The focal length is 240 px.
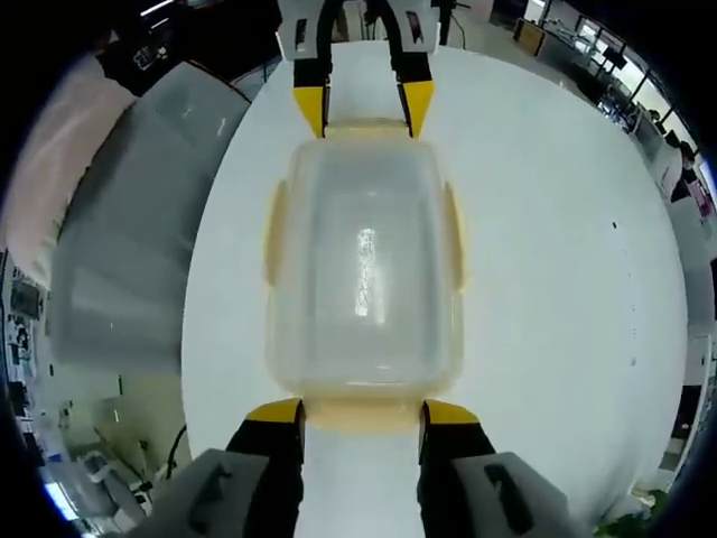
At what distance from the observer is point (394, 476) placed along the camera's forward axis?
0.16 metres

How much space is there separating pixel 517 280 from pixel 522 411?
0.13 metres

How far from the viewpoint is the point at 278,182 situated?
231mm

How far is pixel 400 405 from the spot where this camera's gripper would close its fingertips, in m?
0.02

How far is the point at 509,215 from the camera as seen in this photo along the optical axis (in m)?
0.20

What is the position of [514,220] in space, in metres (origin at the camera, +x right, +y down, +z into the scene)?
(0.163, -0.071, 0.203)

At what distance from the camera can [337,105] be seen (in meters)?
0.26

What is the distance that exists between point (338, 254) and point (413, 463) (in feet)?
0.66

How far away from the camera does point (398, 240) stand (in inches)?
8.02

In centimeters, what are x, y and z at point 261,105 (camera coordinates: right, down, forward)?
(-16.1, -29.8, 27.6)

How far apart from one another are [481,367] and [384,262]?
0.12 meters

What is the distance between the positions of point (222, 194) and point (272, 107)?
0.17m

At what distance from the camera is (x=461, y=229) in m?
0.20

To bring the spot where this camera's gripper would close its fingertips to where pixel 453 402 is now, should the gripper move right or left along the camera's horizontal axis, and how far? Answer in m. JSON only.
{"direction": "right", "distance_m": 0.068}

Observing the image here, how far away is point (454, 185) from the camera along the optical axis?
0.21m

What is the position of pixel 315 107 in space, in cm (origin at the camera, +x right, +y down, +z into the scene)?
(-3.2, -12.8, 12.9)

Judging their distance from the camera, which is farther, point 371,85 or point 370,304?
point 371,85

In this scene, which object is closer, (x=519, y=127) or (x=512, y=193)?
(x=512, y=193)

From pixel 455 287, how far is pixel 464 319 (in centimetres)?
2.9

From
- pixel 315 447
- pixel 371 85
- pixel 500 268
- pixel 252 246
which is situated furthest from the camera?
pixel 371 85

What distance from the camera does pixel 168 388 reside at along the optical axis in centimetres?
18.7

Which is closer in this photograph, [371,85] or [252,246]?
[252,246]

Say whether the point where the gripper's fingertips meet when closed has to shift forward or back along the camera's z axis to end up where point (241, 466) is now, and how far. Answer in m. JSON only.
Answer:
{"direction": "back", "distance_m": 0.081}

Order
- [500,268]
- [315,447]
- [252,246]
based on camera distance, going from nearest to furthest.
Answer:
[315,447], [500,268], [252,246]

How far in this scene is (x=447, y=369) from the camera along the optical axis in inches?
7.10

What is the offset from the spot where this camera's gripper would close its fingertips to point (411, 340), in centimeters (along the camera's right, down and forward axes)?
(3.1, -1.2, 6.0)

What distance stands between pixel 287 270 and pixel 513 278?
0.696ft
